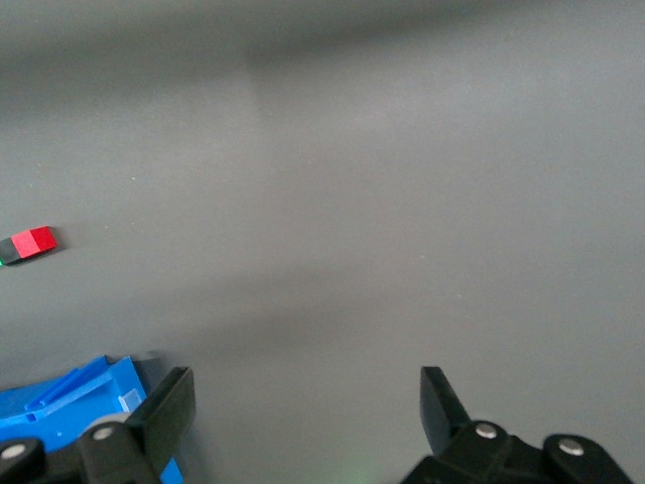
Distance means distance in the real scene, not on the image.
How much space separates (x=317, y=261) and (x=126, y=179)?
12.55 inches

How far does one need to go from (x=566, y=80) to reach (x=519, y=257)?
10.02 inches

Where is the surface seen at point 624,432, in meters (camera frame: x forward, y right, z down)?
(0.648, 0.500, 0.315)

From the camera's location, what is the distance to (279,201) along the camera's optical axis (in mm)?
588

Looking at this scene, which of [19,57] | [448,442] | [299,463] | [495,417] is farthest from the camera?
[299,463]

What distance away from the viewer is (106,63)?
0.555 meters

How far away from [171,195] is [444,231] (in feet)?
1.371

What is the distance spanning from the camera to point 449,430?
4.44 inches

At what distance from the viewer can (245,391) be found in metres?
0.669

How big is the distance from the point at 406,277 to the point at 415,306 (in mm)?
49

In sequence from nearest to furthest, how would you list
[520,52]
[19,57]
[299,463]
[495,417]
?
[520,52] → [19,57] → [495,417] → [299,463]

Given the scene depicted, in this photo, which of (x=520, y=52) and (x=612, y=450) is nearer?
(x=520, y=52)

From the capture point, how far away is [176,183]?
590 mm

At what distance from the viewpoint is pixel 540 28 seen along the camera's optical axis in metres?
0.515

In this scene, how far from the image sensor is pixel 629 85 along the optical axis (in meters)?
0.525

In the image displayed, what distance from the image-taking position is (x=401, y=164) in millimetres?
566

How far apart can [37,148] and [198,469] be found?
610 mm

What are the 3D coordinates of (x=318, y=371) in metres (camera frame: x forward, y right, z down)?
(0.652, -0.010, 0.214)

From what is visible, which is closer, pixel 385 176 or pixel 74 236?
pixel 385 176

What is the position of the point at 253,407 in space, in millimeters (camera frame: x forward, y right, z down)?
(675, -125, 286)

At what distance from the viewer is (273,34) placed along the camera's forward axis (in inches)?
21.04

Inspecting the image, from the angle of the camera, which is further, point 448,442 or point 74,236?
point 74,236

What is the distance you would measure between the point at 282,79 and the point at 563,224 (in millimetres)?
461
